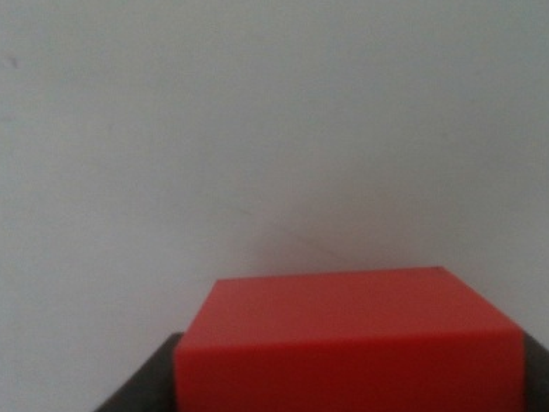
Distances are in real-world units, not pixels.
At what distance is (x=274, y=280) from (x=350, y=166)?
0.032 metres

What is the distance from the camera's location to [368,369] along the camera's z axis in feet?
0.318

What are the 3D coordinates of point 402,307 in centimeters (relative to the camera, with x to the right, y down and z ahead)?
(2.4, 1.9, 11.6)

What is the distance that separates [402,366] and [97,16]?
4.18 inches

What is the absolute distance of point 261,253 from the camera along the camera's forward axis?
0.495ft

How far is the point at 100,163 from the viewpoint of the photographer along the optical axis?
0.152m

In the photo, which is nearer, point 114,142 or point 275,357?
point 275,357

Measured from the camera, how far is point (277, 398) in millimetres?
97

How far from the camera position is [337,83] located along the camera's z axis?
151 mm

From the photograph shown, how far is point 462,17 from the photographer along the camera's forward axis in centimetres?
15.2

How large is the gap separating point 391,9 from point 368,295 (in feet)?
0.232

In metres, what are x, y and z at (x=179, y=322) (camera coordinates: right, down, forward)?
(-0.022, 0.027, 0.152)

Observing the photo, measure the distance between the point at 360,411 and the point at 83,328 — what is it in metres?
0.079

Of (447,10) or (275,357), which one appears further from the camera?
(447,10)

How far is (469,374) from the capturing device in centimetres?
9.7

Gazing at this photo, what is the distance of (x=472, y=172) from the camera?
0.151m

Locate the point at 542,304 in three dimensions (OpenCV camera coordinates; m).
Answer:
(0.066, 0.024, 0.152)

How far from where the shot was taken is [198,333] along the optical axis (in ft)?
0.349

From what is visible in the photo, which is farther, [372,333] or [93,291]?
[93,291]

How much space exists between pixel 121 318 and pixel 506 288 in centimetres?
9.2

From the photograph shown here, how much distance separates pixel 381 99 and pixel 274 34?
2.9 centimetres
